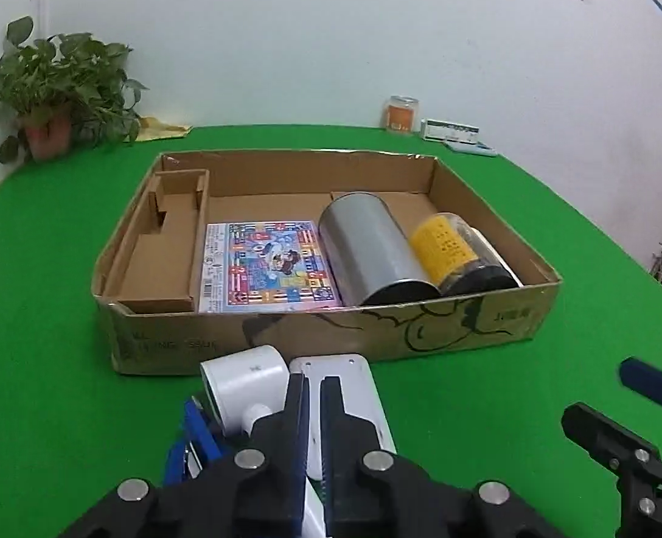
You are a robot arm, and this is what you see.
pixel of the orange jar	(400, 113)
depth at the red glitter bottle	red glitter bottle not visible
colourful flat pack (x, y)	(265, 267)
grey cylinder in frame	true
